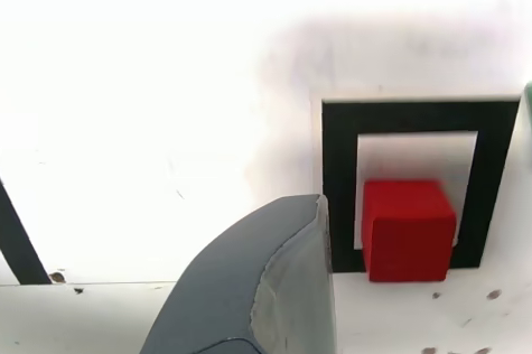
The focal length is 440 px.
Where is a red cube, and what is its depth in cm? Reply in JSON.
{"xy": [408, 215], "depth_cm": 20.3}
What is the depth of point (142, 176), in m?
0.229
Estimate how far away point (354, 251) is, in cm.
26.2
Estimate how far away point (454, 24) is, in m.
0.192
